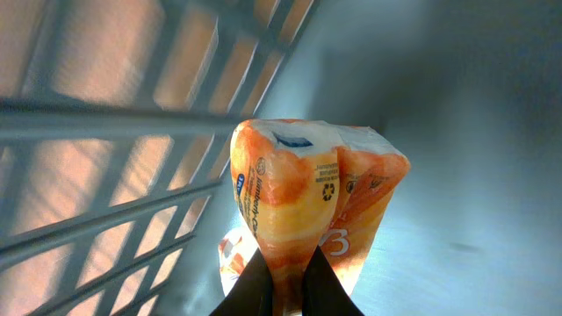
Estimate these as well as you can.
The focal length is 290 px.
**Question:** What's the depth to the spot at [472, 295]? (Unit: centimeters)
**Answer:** The camera is 13.1 centimeters from the spot at [472, 295].

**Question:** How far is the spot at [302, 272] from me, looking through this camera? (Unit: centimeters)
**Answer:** Depth: 7.3 centimeters.

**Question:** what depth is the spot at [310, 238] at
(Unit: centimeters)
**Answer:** The camera is 7.1 centimeters from the spot at [310, 238].

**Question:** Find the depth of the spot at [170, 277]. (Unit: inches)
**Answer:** Somewhere near 6.9 inches.

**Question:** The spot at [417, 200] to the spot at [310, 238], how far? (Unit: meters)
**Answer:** Looks like 0.083 meters.

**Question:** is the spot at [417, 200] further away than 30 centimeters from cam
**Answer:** no

